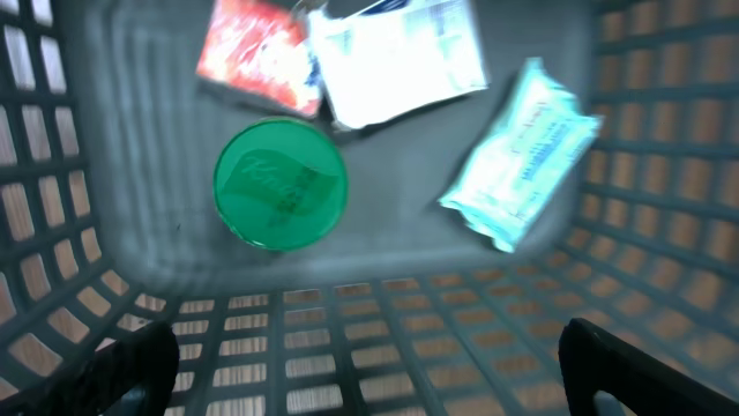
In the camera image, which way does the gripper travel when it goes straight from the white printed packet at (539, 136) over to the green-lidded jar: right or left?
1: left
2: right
1

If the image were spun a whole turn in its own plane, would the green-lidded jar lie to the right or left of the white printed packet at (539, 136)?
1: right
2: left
2

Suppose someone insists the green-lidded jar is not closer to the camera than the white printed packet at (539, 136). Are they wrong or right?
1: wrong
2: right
1

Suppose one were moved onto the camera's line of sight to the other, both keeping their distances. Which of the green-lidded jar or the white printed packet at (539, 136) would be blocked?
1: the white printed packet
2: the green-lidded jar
1

